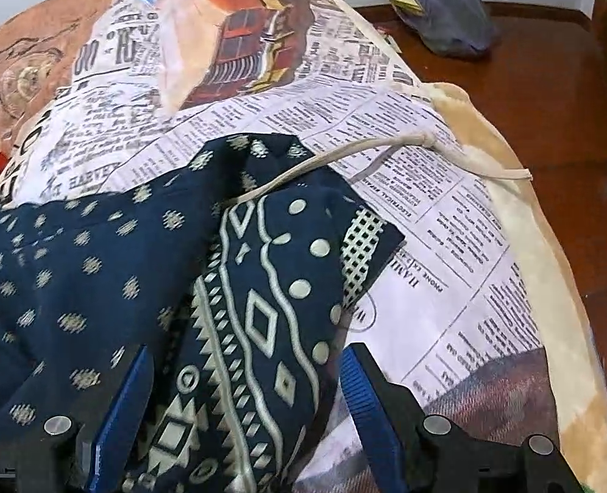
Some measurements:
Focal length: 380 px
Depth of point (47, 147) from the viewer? 282 mm
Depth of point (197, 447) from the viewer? 127 mm
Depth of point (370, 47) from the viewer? 364 mm
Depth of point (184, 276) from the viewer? 165 mm
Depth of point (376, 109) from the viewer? 258 mm
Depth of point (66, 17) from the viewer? 487 mm
